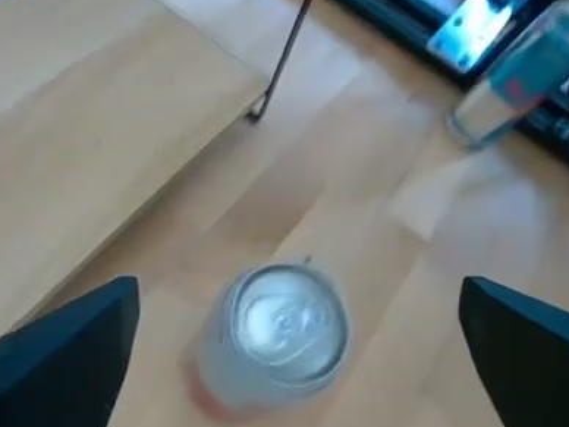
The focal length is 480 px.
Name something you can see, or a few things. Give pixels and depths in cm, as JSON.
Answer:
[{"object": "can", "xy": [280, 329], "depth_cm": 20.0}]

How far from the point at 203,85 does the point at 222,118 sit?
32mm

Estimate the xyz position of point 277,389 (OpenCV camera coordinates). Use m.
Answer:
(-0.003, 0.074, 0.198)

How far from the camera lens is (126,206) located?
0.951 ft

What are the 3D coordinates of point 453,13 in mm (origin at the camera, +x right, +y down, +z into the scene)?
(187, -222, 538)

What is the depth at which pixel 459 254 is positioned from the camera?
0.407 meters

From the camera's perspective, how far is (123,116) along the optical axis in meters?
0.319

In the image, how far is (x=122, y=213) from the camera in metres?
0.286

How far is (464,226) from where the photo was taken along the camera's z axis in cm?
42.4

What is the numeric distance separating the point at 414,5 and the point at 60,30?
377 mm

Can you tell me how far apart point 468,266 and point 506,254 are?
44mm

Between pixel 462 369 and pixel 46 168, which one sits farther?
pixel 462 369

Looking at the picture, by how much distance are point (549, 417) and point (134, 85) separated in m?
0.320

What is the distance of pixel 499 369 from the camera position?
0.093 meters

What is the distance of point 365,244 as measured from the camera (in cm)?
38.4

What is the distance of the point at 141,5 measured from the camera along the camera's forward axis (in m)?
0.374

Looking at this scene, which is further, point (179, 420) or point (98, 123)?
point (98, 123)

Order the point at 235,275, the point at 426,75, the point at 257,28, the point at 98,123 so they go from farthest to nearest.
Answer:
the point at 426,75 → the point at 257,28 → the point at 235,275 → the point at 98,123
